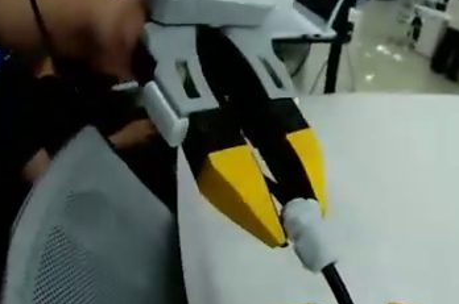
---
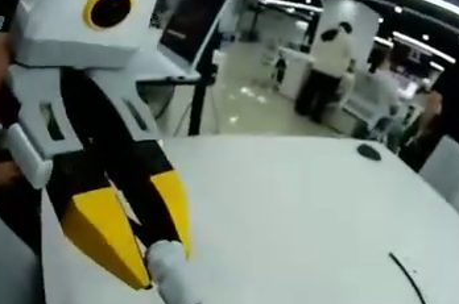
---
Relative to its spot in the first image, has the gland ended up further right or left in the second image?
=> Left.
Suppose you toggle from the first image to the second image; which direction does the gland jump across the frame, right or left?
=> Left.
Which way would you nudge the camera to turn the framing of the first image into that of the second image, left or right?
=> Right.
